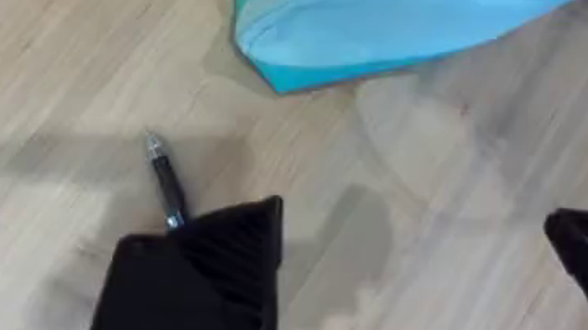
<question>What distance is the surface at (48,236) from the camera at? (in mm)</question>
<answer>~363 mm</answer>
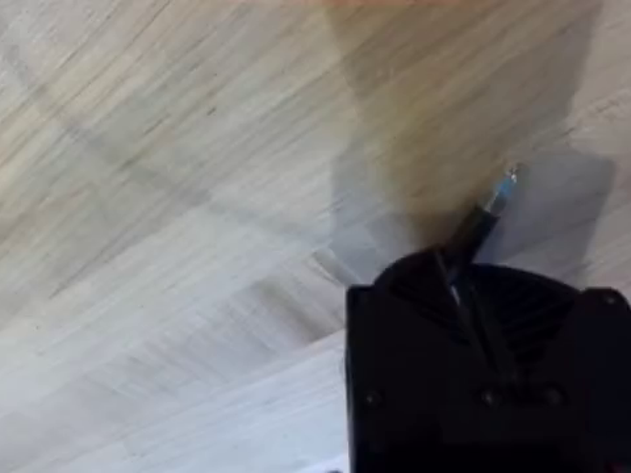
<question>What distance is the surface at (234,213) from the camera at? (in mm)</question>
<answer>~200 mm</answer>
